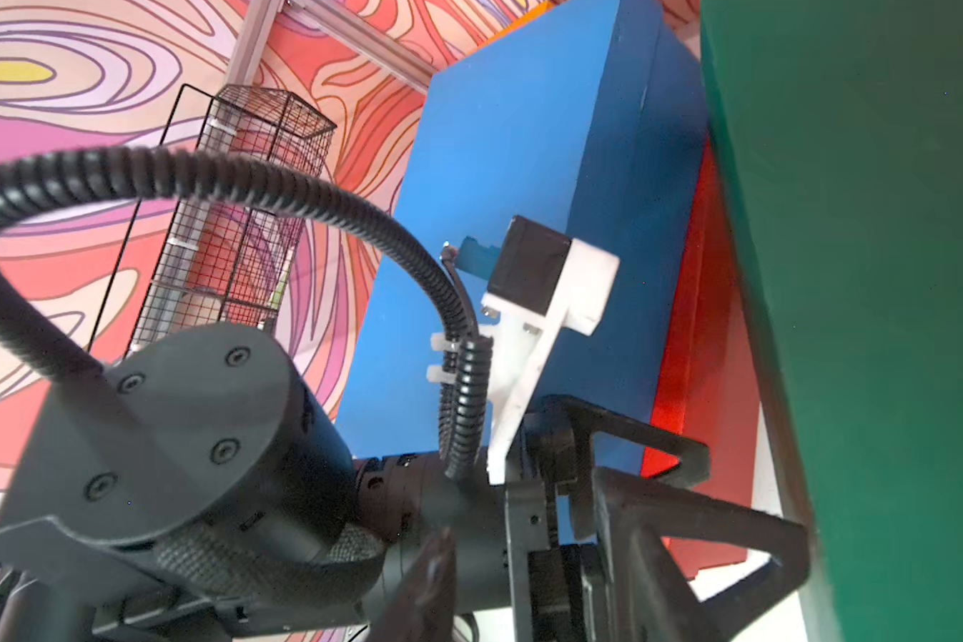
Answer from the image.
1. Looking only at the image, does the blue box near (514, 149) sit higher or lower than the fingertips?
Higher.
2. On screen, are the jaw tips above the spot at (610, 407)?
No.
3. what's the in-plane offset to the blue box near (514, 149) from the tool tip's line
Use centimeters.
Left by 2.7 centimeters / up by 1.3 centimeters.
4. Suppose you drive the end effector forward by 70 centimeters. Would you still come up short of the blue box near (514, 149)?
No.
